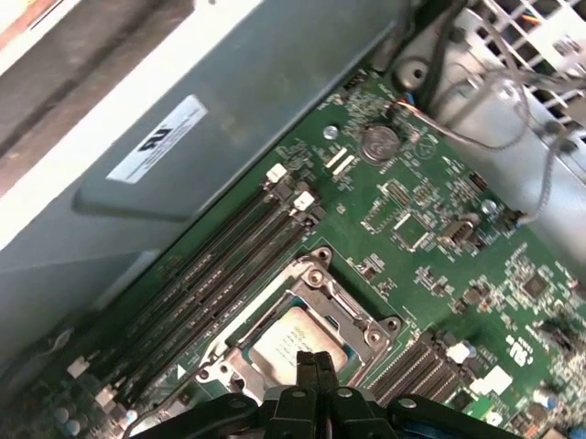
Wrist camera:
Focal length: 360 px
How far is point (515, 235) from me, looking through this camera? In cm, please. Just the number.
20.9
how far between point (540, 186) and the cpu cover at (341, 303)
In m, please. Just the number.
0.148
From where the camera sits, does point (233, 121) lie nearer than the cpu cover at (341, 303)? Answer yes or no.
yes
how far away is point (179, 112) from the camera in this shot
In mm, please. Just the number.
92
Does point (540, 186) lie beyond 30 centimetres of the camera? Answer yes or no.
no
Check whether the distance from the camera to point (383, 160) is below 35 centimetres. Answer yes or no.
yes
